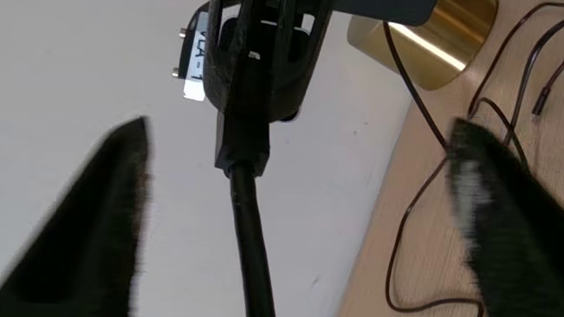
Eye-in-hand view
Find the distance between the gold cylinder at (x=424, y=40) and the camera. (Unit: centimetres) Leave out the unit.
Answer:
56.3
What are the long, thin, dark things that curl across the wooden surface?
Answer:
Cables
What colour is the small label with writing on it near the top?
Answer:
White
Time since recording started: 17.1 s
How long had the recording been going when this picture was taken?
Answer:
The recording had been going for 17.1 seconds.
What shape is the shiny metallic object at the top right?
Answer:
Cylindrical
